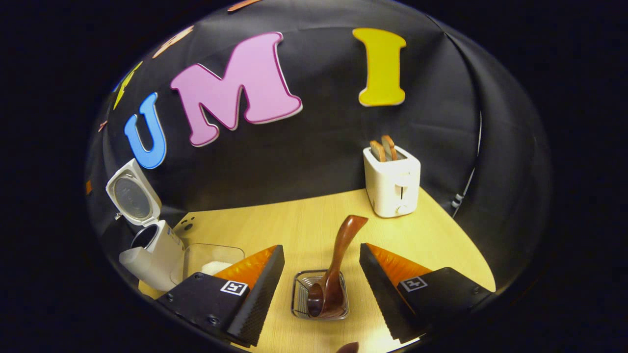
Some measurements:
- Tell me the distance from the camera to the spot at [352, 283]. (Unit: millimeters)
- Looks like 237 mm.
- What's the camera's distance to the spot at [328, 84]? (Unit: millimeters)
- It's about 318 mm away.
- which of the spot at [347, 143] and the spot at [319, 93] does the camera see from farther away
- I think the spot at [347, 143].
